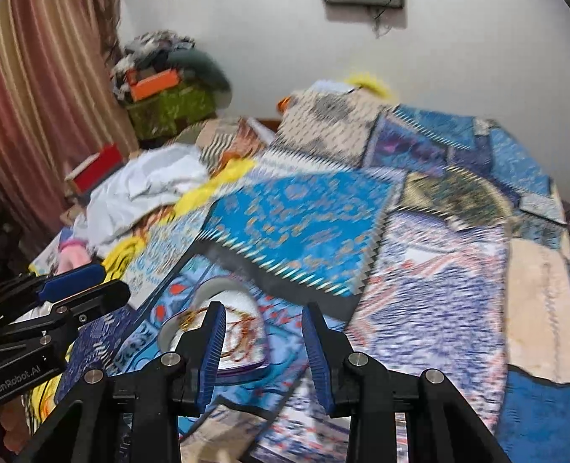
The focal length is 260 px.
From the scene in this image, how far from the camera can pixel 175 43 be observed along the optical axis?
118.5 cm

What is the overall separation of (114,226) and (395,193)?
2.265ft

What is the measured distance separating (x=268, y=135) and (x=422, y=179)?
27.41 inches

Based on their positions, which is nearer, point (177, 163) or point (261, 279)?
point (261, 279)

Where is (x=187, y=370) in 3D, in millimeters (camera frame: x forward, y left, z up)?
(68, 29, -43)

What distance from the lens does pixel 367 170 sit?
0.449 m

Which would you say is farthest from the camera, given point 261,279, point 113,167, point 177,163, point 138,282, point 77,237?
point 113,167

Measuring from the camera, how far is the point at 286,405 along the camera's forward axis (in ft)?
0.495

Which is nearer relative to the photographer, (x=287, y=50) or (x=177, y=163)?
(x=177, y=163)

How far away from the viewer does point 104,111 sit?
4.208 ft

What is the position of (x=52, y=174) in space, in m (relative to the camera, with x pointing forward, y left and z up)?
(1.107, 1.422, 0.392)

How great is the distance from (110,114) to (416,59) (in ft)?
6.059

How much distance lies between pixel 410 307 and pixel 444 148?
540 mm

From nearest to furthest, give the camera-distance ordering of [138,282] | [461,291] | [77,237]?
[461,291], [138,282], [77,237]

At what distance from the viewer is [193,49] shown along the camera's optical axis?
4.023ft

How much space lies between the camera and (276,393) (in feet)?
0.529

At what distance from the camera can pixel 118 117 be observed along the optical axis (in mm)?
1363

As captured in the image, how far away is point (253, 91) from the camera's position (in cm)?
149.7

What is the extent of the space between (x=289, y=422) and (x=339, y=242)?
0.654ft

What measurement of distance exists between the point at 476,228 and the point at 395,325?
0.194m

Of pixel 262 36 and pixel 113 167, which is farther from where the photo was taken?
pixel 262 36

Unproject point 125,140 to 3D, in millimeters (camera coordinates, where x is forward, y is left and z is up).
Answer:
(1469, 1078, 650)

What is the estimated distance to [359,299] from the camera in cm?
24.8
